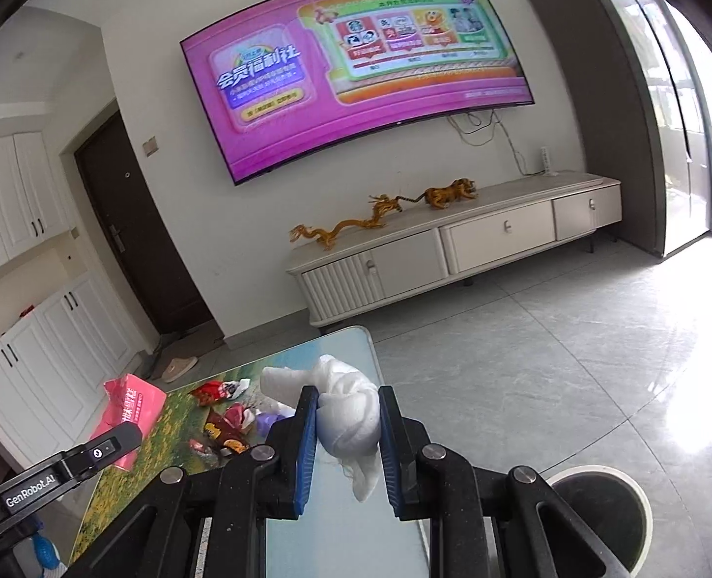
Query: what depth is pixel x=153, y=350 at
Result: Approximately 208.3 centimetres.
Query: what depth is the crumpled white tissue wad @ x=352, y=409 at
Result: Approximately 10.2 centimetres.
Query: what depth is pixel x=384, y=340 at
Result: Approximately 127.1 centimetres.
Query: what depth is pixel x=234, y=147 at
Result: Approximately 116.7 centimetres.
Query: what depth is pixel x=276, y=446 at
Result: Approximately 8.0 centimetres.
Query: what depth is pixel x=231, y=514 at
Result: Approximately 5.0 centimetres.
